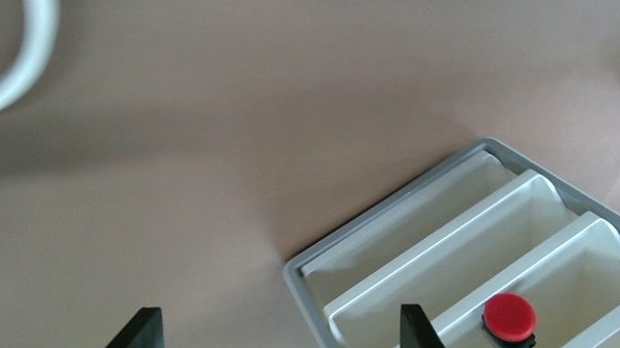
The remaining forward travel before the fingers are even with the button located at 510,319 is 15.0 cm.
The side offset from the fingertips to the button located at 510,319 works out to 17.1 cm right.
